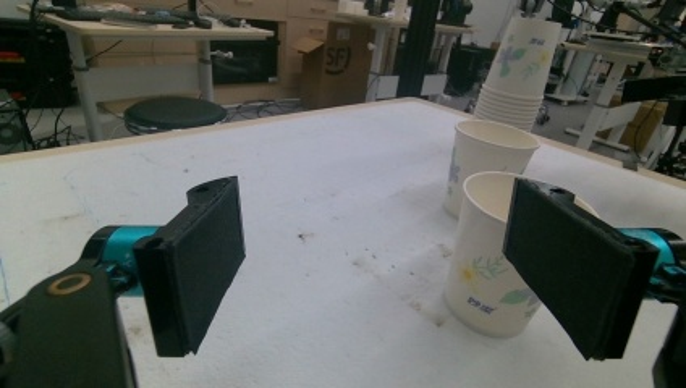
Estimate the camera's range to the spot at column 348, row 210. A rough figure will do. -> Approximately 1 foot.
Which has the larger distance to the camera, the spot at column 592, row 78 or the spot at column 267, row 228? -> The spot at column 592, row 78 is deeper.
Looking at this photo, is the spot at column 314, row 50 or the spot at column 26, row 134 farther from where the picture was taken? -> It's the spot at column 314, row 50.
